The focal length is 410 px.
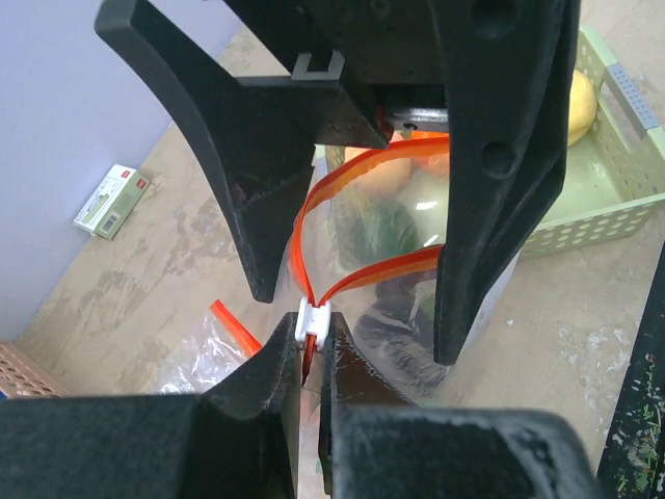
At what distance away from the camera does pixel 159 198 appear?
61.3 centimetres

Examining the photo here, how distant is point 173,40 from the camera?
120 millimetres

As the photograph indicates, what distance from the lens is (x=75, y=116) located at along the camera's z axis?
22.48 inches

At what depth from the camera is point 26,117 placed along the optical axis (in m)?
0.524

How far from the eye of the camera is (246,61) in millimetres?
691

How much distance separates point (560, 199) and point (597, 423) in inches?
8.42

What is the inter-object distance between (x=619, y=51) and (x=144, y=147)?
2.241 ft

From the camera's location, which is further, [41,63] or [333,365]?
[41,63]

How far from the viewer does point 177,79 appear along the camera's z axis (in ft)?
0.403

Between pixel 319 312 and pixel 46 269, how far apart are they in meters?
0.636

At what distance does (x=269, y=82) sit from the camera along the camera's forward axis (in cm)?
14.9

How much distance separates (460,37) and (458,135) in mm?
23

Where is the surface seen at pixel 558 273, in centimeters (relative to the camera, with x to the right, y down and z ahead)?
(21.2, 2.0, 38.5)

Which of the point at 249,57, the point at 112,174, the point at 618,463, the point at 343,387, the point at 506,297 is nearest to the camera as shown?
the point at 343,387

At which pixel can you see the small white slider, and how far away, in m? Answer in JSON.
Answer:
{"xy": [313, 319], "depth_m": 0.126}

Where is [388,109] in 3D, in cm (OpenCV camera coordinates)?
(2.0, -5.7, 16.0)

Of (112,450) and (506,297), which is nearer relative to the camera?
(112,450)

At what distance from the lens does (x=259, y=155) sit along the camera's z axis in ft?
0.518
